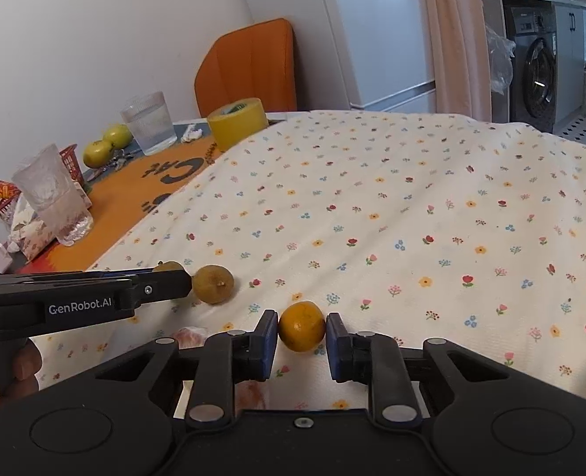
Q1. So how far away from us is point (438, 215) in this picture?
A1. about 8.5 in

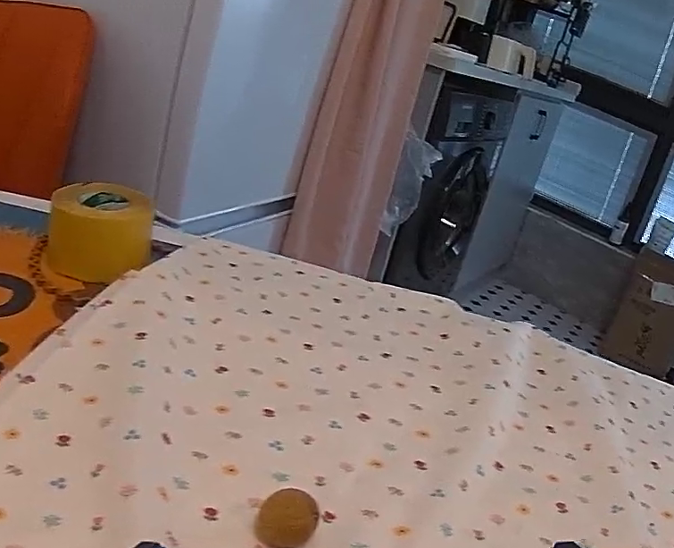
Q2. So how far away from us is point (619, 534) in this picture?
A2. about 12.7 in

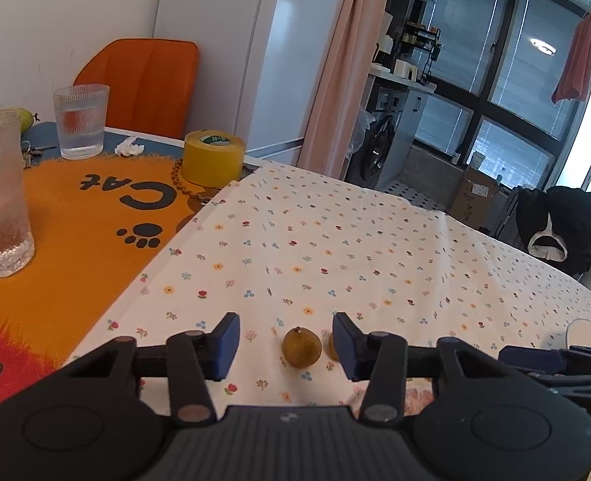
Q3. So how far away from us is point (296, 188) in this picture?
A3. about 16.5 in

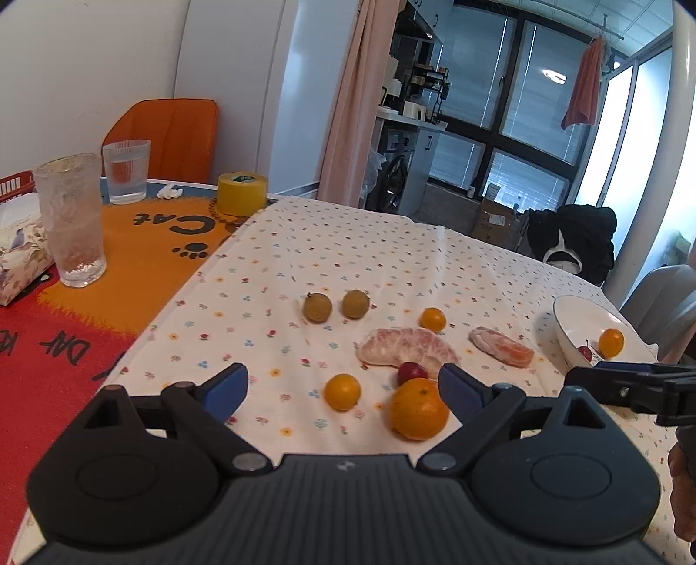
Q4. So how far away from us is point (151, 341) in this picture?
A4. about 8.6 in

